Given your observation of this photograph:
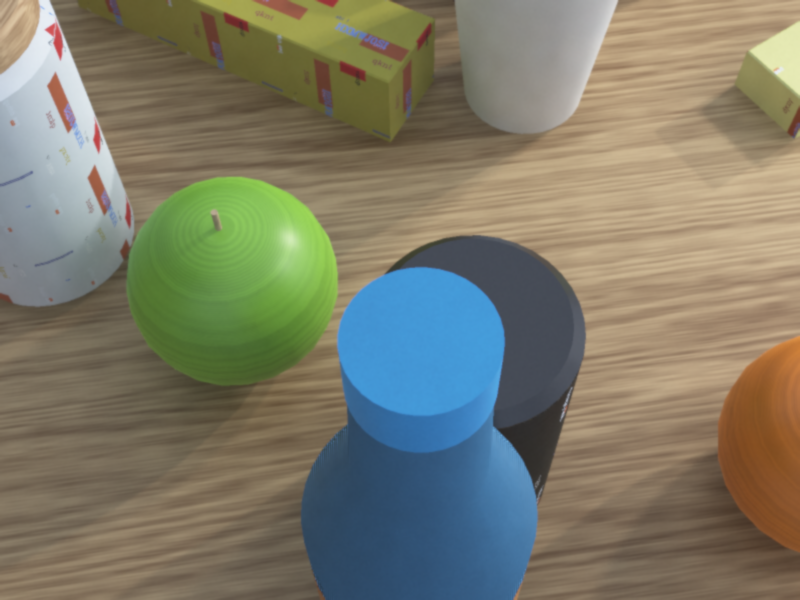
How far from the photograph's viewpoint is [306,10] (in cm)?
49.2

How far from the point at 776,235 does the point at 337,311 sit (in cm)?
19.6

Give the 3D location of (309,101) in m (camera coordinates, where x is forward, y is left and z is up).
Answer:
(0.513, 0.043, 0.094)

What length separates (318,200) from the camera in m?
0.49

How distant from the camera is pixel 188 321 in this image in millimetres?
391

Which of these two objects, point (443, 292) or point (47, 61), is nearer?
point (443, 292)

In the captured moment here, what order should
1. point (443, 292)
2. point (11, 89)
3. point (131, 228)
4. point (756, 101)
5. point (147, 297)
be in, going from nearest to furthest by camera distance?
point (443, 292) → point (11, 89) → point (147, 297) → point (131, 228) → point (756, 101)

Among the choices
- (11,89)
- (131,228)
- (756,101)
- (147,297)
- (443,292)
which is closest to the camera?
(443,292)

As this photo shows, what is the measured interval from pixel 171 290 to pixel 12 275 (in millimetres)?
87

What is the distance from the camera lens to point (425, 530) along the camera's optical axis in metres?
0.24

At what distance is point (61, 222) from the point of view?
1.374 ft

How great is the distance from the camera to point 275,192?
41.4 centimetres

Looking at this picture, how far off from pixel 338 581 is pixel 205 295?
154 millimetres

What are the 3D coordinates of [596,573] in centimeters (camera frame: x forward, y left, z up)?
(40.6, -7.3, -10.2)

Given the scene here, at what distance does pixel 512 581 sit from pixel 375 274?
8.85 inches

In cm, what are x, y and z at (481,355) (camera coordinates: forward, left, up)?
(19.3, -1.4, -1.0)

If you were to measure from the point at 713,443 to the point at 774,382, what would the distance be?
0.06 meters

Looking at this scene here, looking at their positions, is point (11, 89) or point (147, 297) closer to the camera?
point (11, 89)

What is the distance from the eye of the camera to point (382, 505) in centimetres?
23.2

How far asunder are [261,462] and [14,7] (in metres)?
0.19

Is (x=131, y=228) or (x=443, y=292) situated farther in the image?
(x=131, y=228)

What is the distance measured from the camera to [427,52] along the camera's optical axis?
0.50 m

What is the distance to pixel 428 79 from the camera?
51.7cm
